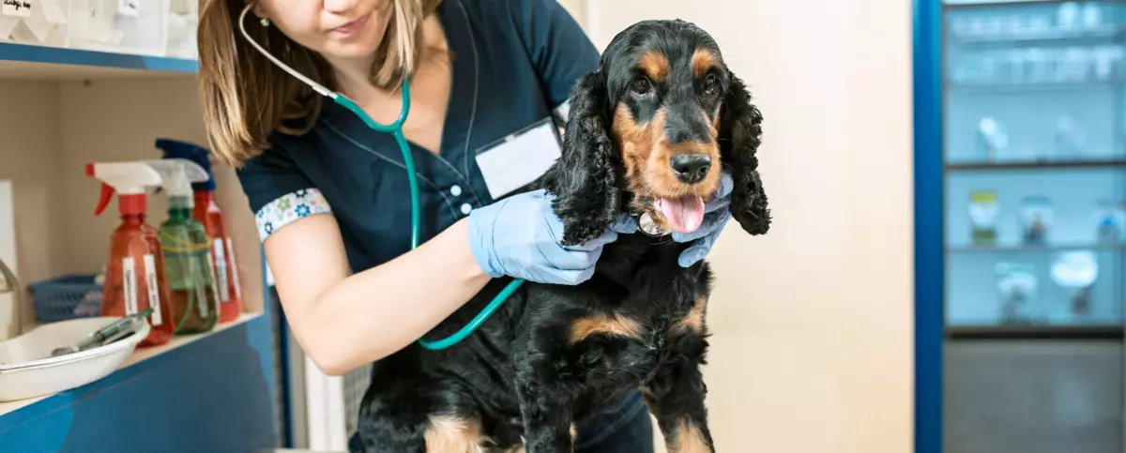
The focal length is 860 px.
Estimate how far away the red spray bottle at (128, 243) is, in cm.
141.1
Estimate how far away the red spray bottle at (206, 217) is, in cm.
161.2
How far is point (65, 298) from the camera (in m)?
1.544
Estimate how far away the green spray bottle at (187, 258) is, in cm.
150.1
